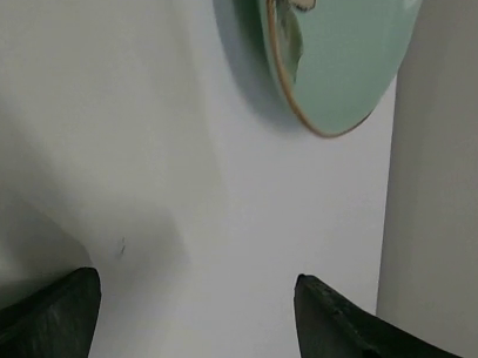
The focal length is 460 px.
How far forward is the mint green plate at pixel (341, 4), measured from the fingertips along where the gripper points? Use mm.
~142 millimetres
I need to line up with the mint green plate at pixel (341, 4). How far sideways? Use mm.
67 millimetres to the right
